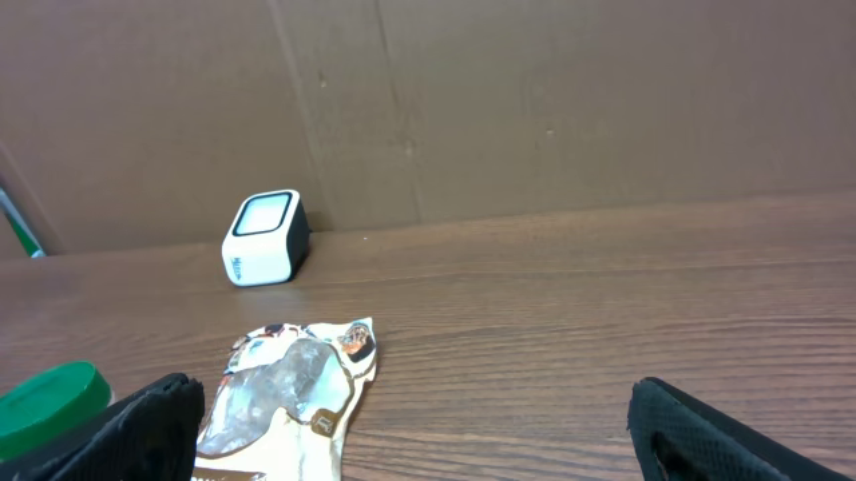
Q1. If only the left half of the picture were kept, would the green-lidded jar be cropped out?
A1. no

Q2. Holding the green-lidded jar still, which way must the gripper be shifted, right or left as the camera sees it, to end up at the green-lidded jar?
A2. left

